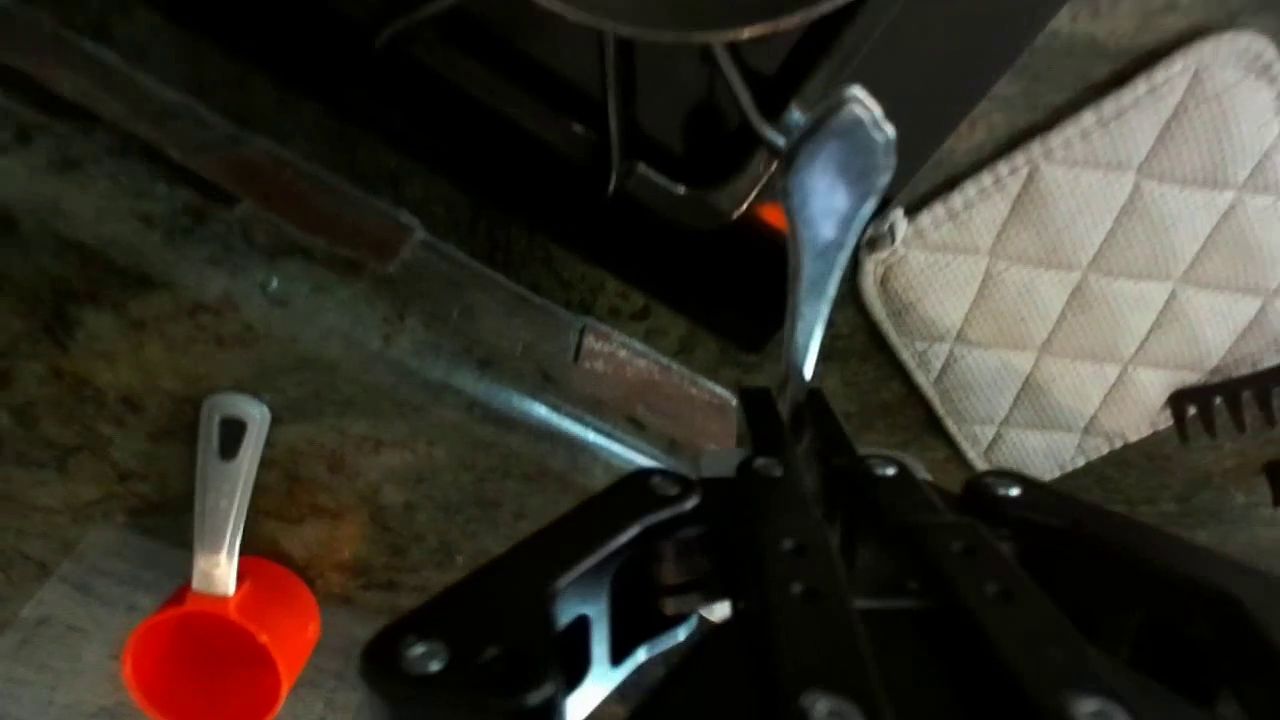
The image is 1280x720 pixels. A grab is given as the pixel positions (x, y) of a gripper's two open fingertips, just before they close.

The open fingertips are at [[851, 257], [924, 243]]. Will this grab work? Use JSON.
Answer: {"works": false, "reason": "slips"}

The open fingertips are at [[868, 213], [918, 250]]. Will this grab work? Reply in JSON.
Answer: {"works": true}

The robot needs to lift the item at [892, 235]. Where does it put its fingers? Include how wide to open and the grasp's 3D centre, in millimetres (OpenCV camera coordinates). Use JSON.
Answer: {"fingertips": [[859, 214], [920, 257]], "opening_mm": 41, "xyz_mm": [121, -62, 362]}

